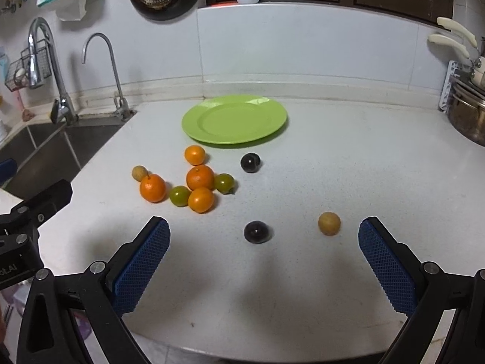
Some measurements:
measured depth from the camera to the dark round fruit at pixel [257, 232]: 239 millimeters
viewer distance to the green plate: 485 millimeters
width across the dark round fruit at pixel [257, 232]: 29 millimeters
